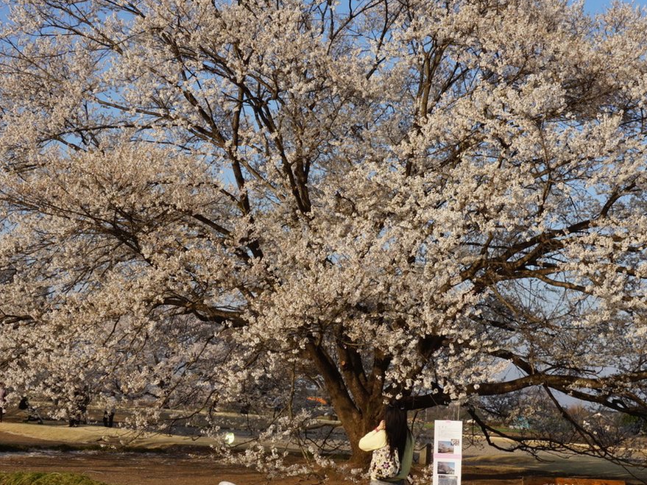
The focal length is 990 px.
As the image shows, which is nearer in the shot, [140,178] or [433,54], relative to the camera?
[140,178]

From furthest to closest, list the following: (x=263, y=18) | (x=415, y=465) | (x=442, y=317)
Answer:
(x=415, y=465)
(x=263, y=18)
(x=442, y=317)

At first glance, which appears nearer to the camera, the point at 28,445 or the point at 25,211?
the point at 25,211

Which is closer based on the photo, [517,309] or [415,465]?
[517,309]

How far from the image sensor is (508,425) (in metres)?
19.7

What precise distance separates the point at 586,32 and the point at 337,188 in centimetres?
558

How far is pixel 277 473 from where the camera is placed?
1932 cm

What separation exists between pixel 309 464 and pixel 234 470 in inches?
90.6

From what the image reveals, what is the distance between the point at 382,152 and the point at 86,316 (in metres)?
5.17

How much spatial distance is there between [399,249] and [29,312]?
6.28 meters

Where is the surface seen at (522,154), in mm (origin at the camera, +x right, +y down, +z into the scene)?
(2830, -1247, 13976)

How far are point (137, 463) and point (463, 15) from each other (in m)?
11.2

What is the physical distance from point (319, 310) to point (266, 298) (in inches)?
41.8

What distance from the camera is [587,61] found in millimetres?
15560

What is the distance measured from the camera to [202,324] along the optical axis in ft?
62.8

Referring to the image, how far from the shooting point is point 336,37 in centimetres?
1748

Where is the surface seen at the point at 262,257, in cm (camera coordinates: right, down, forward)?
(-95, 23, 1544)

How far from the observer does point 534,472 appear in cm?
2456

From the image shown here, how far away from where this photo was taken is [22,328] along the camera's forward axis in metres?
15.6

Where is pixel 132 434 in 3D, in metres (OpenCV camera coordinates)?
(-3.67, 3.69, 19.03)

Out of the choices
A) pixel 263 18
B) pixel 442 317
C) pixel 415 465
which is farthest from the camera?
pixel 415 465

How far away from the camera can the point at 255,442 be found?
15358mm

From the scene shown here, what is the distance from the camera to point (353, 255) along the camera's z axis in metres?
13.2
